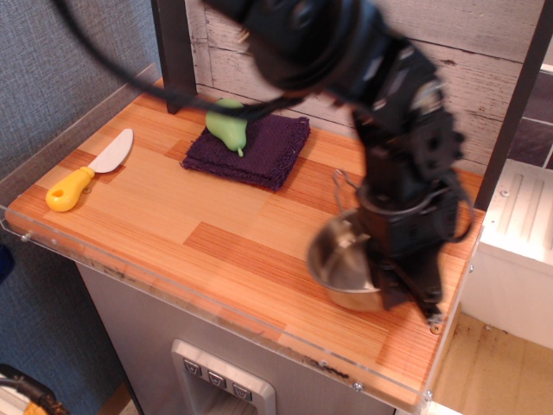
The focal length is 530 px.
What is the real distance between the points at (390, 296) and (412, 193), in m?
0.085
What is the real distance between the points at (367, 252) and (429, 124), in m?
0.127
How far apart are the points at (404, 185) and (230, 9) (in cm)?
15.4
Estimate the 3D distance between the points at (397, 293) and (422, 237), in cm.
4.4
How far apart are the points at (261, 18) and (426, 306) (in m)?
0.213
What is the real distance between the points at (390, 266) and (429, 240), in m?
0.029
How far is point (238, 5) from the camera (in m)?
0.152
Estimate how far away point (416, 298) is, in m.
0.318
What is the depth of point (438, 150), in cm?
26.4
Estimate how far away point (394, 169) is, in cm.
27.1
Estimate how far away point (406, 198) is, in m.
0.285
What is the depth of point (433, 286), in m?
0.299
